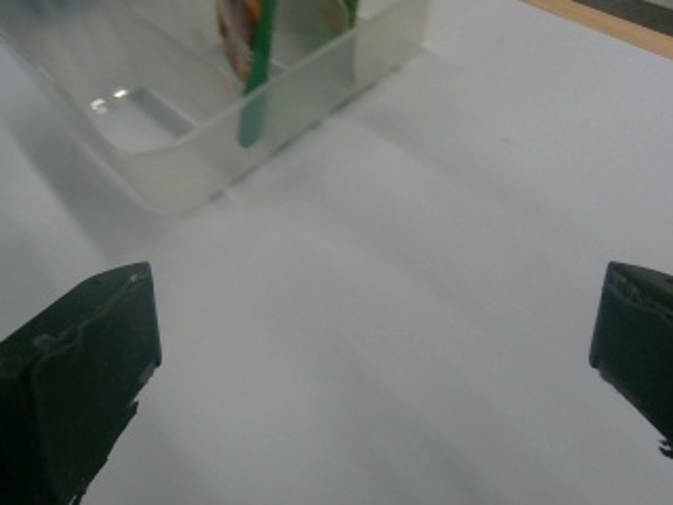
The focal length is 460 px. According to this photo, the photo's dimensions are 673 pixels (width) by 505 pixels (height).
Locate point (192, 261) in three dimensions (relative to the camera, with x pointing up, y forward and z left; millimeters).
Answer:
(-5, 225, 71)

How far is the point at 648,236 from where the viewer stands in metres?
0.21

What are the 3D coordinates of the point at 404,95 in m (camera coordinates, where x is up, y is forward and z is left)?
(0.098, 0.285, -0.043)

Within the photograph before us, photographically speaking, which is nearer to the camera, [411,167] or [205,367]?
[205,367]

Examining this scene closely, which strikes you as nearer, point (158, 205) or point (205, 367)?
point (205, 367)

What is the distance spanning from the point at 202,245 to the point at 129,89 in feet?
0.49

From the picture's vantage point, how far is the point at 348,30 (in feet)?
0.79

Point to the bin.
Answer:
(194, 127)

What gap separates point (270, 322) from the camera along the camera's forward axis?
0.20 meters

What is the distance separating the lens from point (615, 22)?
0.35m

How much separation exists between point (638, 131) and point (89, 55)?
326 mm

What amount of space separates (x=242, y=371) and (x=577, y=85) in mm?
256

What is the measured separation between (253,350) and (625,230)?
181 mm

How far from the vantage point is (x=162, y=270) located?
0.734 feet

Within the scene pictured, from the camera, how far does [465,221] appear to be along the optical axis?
0.23 m

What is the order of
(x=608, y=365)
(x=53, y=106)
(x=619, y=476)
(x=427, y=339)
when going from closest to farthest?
(x=608, y=365)
(x=619, y=476)
(x=427, y=339)
(x=53, y=106)

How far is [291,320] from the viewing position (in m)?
0.20

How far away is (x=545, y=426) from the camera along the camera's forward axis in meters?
0.17
